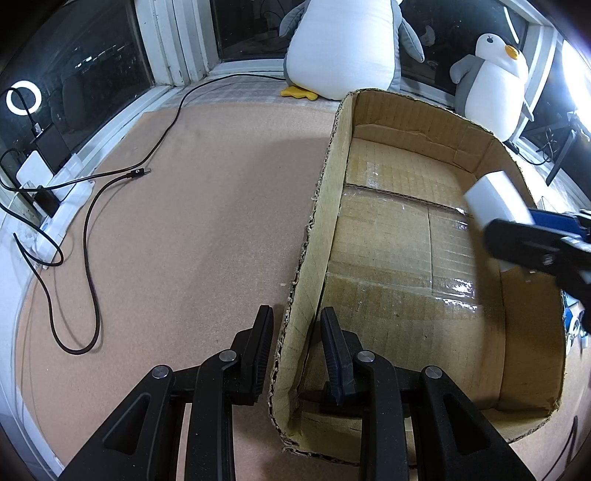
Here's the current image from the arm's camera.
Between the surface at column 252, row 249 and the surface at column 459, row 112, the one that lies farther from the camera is the surface at column 459, row 112.
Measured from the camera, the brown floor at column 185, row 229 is 7in away.
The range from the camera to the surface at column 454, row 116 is 6in.
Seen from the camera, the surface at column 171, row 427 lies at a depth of 2in.
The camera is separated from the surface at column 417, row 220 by 6in.
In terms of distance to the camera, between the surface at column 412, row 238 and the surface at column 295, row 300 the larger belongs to the surface at column 412, row 238.
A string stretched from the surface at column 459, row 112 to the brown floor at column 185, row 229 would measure 18in.
